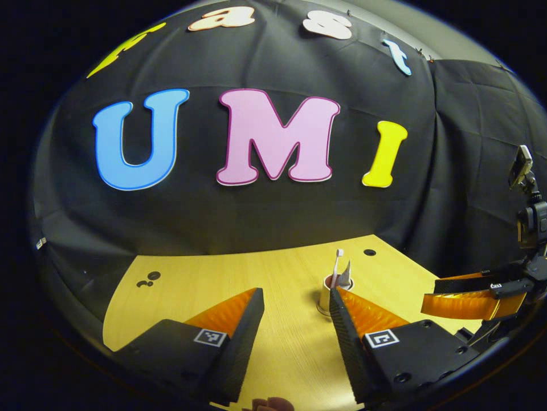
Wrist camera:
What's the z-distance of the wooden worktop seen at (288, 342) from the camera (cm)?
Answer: 29.7cm.
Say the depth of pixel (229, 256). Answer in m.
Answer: 0.648m.
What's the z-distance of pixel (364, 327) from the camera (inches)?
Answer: 2.7in.
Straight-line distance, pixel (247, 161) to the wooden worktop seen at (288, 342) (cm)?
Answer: 53.2cm.
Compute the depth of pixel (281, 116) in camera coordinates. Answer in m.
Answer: 0.450m.
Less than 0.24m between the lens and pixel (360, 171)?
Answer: No.
